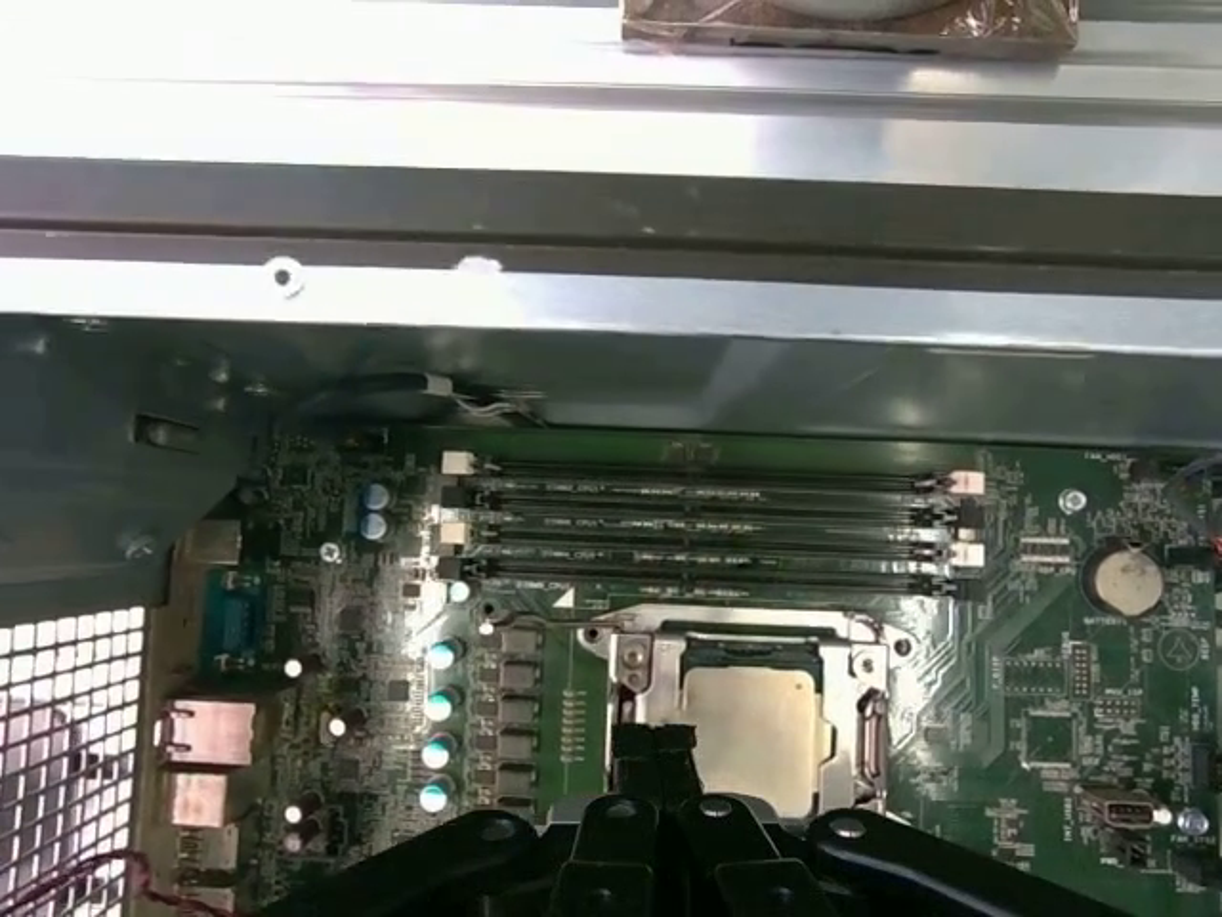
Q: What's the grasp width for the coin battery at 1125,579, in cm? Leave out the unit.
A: 2.4
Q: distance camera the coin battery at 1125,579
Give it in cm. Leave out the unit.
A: 22.4
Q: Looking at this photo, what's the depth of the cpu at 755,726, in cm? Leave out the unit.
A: 22.0
